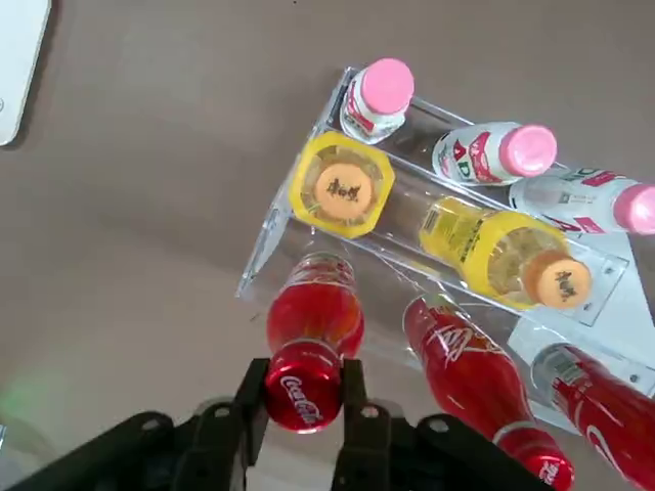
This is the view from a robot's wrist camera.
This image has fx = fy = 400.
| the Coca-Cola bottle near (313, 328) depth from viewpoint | 16.7 centimeters. |
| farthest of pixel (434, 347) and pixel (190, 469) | Pixel (434, 347). |
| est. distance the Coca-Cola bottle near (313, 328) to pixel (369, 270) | 36.0 centimeters. |
